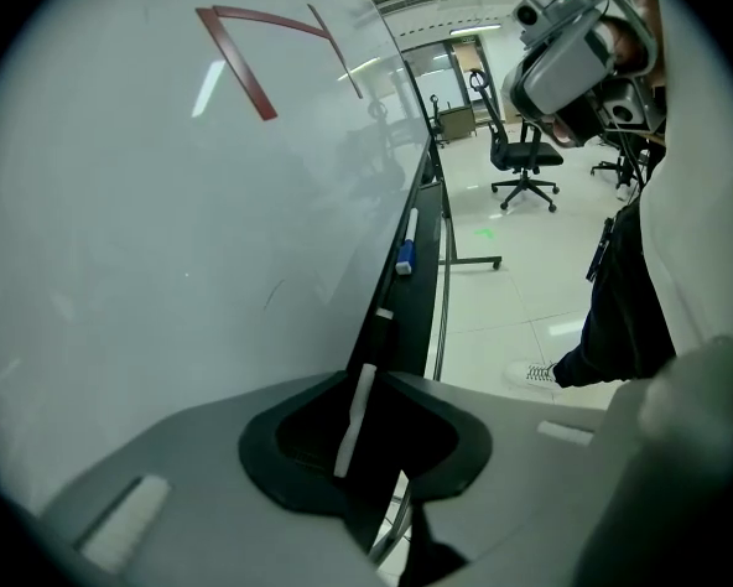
(1) What is the Euclidean distance between the spot at (297,244) and the spot at (482,306)? [centimeters] A rough figure will do. Spell it out.
Solution: One hundred thirteen centimetres.
(2) Give the pixel coordinates of the black tray. If it isn't there, say 'None'.
Solution: (424,235)
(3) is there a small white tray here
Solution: No.
